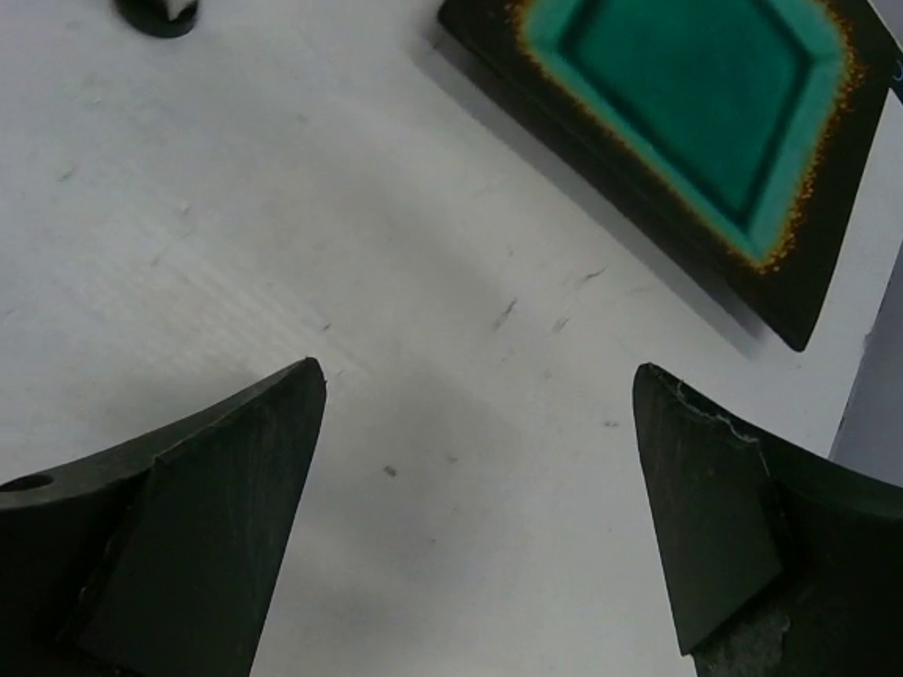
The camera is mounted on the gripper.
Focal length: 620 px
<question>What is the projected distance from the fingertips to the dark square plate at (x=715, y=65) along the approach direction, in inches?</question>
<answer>7.5 inches</answer>
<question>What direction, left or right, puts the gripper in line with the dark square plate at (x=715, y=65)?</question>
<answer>Right</answer>
